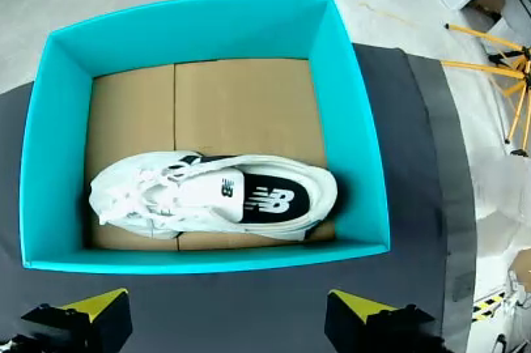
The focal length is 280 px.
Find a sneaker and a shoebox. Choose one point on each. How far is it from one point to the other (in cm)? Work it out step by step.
Sneaker: pixel (152, 194), depth ≈ 28.2 cm
Shoebox: pixel (213, 75), depth ≈ 38.4 cm
Difference in the image plane ≈ 18.8 cm
Depth difference = 38.4 − 28.2 = 10.2 cm
Distance = √(difference in the image plane² + depth difference²) = √(18.8² + 10.2²) = 21.4 cm
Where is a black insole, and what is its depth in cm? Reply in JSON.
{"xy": [275, 199], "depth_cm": 31.3}
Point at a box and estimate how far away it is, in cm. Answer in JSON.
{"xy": [259, 26], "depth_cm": 31.2}
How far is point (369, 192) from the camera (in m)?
0.249
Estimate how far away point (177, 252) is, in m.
0.342
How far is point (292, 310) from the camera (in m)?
0.347
